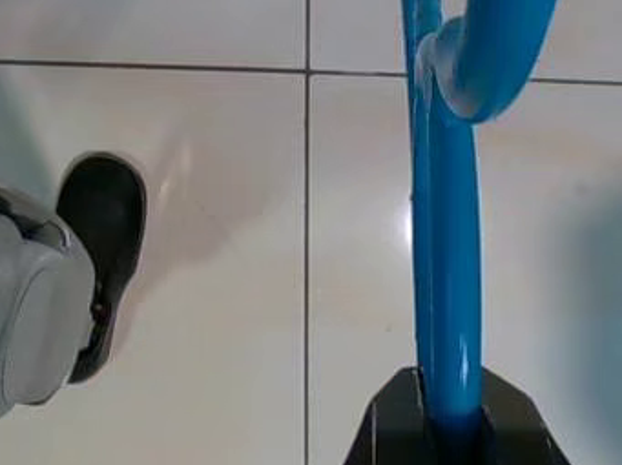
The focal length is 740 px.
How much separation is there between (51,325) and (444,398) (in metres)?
0.301

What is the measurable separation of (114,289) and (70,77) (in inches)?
6.64

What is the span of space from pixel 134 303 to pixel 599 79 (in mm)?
446

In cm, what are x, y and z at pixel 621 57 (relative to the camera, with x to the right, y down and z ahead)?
(26.7, -15.1, 62.6)

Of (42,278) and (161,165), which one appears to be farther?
(161,165)

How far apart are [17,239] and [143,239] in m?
0.346

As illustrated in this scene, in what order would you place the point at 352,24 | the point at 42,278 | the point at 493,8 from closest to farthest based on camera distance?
the point at 493,8
the point at 42,278
the point at 352,24

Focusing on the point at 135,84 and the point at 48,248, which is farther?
the point at 135,84

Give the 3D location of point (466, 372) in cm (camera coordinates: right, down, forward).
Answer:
(1.8, 1.6, 8.1)

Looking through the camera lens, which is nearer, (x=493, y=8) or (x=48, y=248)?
(x=493, y=8)

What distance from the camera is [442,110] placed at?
0.082 meters

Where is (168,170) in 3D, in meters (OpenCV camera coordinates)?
(-0.116, -0.050, 0.627)

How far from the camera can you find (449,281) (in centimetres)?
8.1

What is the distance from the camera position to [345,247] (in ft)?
2.126

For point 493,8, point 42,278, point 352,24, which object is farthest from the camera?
point 352,24

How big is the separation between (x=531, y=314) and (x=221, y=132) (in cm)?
33.0

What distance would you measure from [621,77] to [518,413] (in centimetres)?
61.9

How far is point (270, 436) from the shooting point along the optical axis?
689 millimetres

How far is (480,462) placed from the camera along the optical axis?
0.257 ft

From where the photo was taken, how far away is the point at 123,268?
1.999 ft

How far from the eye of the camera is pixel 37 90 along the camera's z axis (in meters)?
0.610

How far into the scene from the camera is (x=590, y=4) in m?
0.616

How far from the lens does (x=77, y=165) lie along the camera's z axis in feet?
2.033
